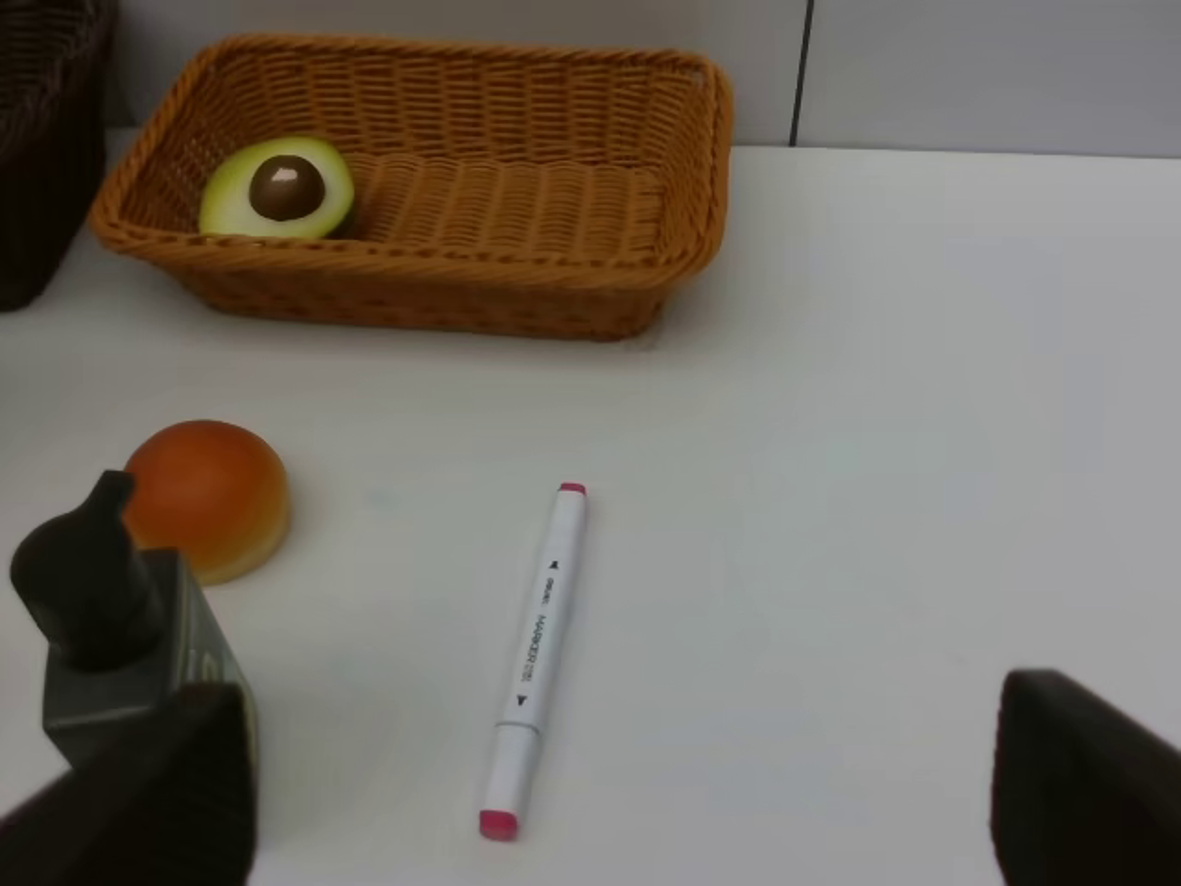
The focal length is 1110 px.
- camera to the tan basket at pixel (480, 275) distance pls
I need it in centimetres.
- Approximately 49.4 centimetres.
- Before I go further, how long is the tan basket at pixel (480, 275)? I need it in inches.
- I'd say 11.8 inches.
